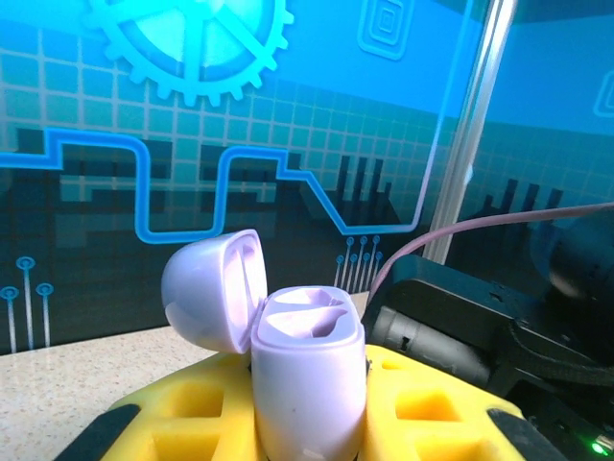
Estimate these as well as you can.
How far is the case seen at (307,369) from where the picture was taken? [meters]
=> About 0.063 meters.
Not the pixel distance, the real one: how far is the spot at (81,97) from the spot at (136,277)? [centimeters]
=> Approximately 25.3 centimeters.
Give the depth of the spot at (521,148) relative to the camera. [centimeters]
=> 74.8 centimeters or so.
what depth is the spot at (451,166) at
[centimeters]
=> It's roughly 85.4 centimeters from the lens.
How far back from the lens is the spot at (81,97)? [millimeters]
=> I'd say 448 millimeters.
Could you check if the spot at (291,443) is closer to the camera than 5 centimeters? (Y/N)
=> N
